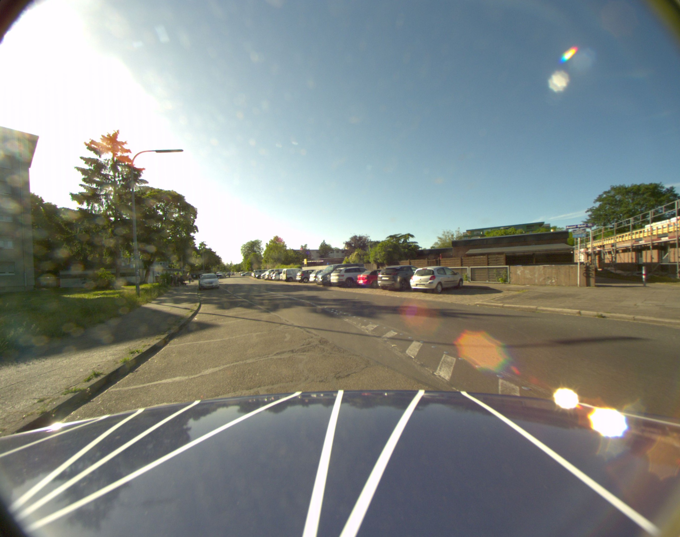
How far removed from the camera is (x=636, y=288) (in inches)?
439

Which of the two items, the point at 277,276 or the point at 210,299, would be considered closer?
the point at 210,299

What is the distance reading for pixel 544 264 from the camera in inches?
588

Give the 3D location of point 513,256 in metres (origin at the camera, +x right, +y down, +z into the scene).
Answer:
(11.98, -1.04, 16.63)

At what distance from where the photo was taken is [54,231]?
119 ft

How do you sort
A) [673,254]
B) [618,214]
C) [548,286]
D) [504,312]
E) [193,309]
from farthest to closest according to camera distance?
1. [618,214]
2. [673,254]
3. [548,286]
4. [193,309]
5. [504,312]

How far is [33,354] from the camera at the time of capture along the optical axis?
500 cm

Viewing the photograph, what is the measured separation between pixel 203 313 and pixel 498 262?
17.3 metres

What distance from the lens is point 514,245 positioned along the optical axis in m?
18.7

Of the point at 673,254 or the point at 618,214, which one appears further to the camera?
the point at 618,214

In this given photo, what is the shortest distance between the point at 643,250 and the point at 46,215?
68.2 metres

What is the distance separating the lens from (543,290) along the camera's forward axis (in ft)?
40.2

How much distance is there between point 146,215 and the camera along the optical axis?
2585 cm

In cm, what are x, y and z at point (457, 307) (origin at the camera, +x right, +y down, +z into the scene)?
(462, 144, 952)

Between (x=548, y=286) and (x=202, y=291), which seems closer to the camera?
(x=548, y=286)

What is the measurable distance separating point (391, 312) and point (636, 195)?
2989 inches

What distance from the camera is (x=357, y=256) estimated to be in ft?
97.8

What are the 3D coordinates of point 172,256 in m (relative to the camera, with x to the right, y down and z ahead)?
(-22.18, -1.92, 31.31)

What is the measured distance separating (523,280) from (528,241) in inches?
225

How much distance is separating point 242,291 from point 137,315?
32.9 ft

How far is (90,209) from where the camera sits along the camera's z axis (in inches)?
911

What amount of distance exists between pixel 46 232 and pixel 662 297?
59324 millimetres

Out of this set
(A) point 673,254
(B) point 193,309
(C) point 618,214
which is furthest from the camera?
(C) point 618,214
